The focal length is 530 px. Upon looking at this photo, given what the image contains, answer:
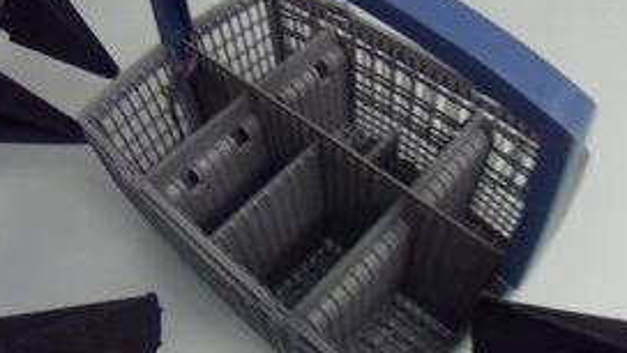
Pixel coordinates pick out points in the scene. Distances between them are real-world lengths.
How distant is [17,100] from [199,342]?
0.178 meters

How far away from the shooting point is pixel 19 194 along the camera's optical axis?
1.248ft

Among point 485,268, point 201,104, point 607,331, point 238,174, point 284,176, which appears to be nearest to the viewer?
point 607,331

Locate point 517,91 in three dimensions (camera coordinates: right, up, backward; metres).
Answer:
(0.055, 0.023, -0.133)

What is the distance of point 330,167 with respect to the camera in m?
0.257

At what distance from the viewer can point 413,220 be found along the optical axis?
0.758 ft

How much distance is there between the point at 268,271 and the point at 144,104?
0.118 meters

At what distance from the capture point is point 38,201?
0.375 metres

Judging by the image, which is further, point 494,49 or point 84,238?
point 84,238

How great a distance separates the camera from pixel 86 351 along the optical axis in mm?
76

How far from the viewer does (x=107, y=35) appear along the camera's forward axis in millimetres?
480

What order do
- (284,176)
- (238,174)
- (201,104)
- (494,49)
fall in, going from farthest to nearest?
(201,104)
(238,174)
(284,176)
(494,49)

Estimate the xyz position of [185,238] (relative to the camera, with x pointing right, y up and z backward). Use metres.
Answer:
(-0.057, -0.028, -0.230)

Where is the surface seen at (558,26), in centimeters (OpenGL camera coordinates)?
(23.0, 14.1, -44.1)

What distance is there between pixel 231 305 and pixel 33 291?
15.9cm

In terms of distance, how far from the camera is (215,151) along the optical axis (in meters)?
0.269

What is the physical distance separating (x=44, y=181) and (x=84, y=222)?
2.42 inches

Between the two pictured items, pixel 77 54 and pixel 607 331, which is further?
pixel 77 54

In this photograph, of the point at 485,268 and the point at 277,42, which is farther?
the point at 277,42

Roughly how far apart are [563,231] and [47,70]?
474 mm

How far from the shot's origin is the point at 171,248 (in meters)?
0.345

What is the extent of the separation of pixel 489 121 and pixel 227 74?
0.137 metres

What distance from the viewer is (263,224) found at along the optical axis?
257 mm
